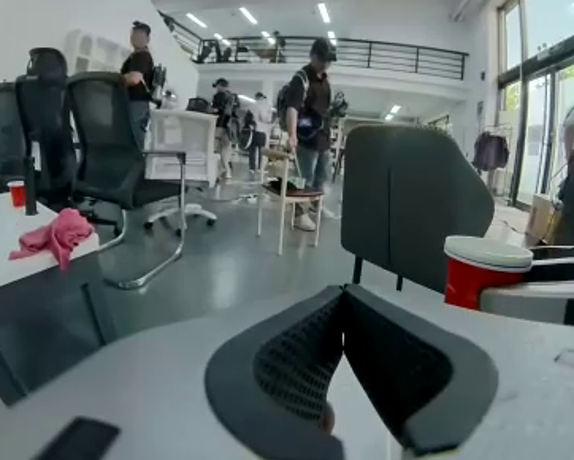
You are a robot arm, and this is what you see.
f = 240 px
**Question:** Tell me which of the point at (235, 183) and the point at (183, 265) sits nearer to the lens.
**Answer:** point at (183, 265)

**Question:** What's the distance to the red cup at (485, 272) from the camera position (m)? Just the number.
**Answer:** 0.14

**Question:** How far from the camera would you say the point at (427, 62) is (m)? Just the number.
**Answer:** 3.92

